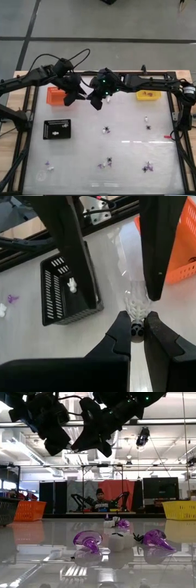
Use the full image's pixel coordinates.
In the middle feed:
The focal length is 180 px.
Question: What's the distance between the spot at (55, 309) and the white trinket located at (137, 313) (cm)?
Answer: 28.3

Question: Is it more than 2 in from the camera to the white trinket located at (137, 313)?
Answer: Yep

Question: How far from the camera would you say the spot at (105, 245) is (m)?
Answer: 0.428

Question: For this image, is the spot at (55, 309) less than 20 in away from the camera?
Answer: Yep

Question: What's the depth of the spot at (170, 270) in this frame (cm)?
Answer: 31.8

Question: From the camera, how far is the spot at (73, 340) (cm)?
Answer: 34.7

